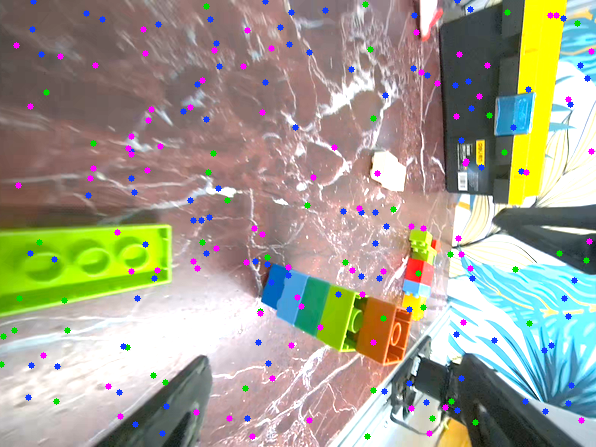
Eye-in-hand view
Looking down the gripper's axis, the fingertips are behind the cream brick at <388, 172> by 26.2 cm.
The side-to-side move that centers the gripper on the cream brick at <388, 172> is 7.1 cm right.
